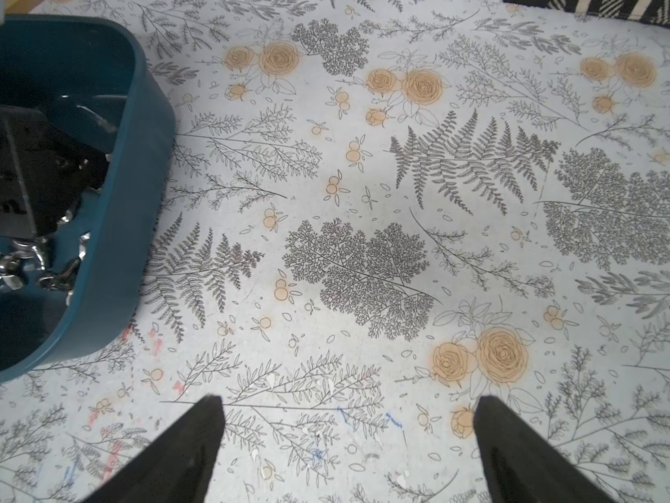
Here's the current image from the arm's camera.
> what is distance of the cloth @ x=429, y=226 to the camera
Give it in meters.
That's 0.239 m.
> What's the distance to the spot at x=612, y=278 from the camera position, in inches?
I'd say 8.7 in.
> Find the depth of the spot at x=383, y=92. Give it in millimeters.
Maybe 274 mm.
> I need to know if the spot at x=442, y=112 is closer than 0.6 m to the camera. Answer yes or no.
yes
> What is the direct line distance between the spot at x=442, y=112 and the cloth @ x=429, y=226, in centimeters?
Looks like 11.0 cm.
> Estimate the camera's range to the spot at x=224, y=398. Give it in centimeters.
Looks like 21.5 cm.
